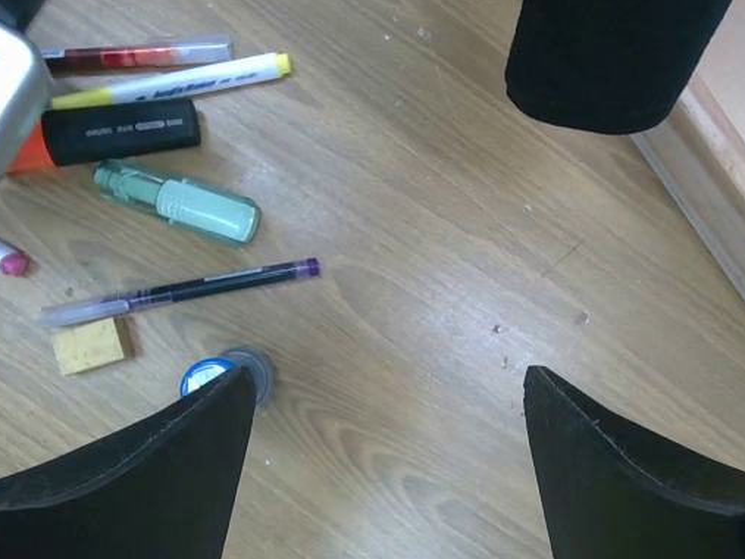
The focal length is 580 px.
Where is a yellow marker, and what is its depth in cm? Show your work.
Position in the image: (253, 69)
Edges: (53, 108), (290, 63)
Size in the image = √((290 - 53)² + (108 - 63)²) = 241 px
True size ≈ 12.5 cm
Distance = focal length · true size / size in the image = 580 · 12.5 / 241 = 30.1 cm
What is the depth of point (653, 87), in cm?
19.0
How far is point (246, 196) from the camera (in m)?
0.307
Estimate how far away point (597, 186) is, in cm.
31.9
